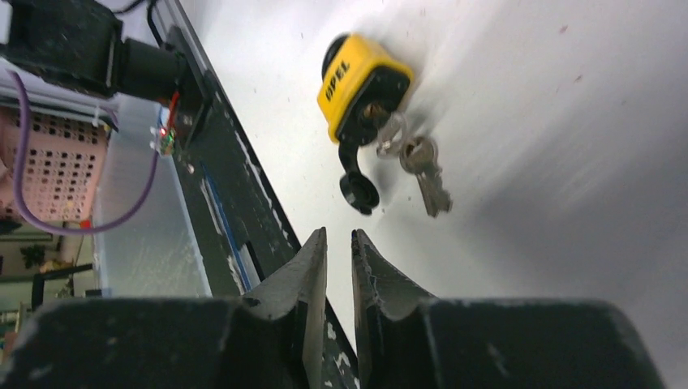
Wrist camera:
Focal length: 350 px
Which side of the frame must the silver key at (419,150) be shifted toward so it is in line with the gripper?
left

For the silver key at (419,150) to reach the location of the yellow plastic-cased padlock at (366,79), what distances along the camera's left/right, up/down and forward/back are needed? A rough figure will do.
left: 25 millimetres / up: 32 millimetres / back: 6 millimetres

